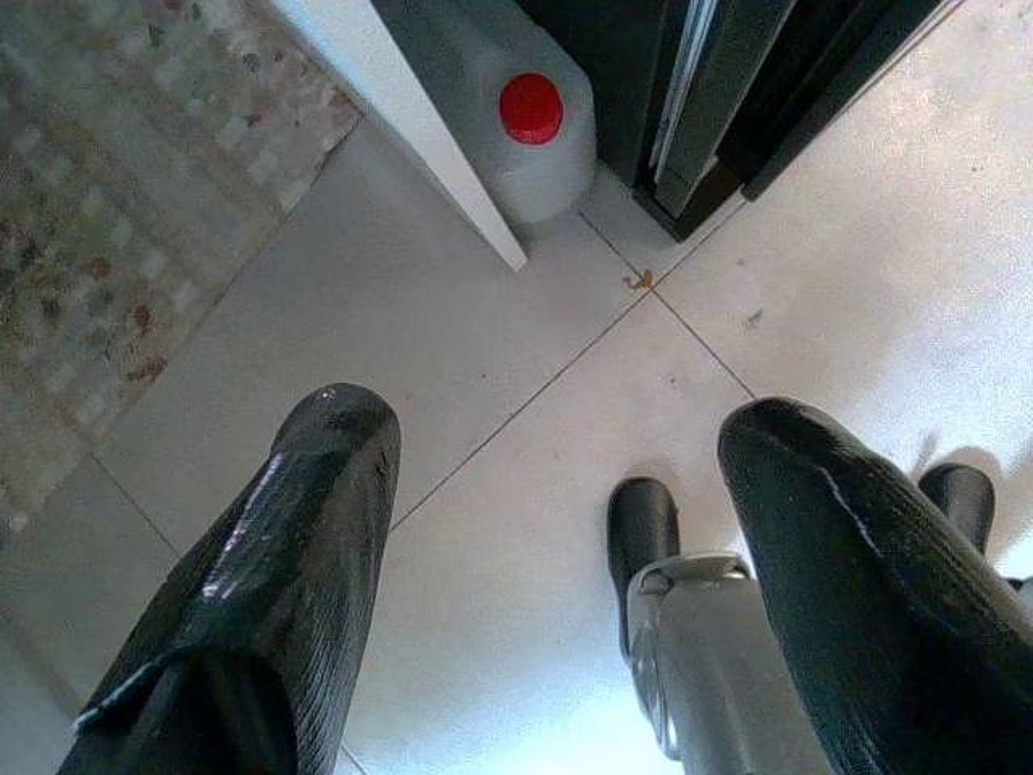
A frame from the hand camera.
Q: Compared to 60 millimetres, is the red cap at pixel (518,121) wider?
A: no
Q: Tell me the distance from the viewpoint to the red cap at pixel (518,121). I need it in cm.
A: 45.3
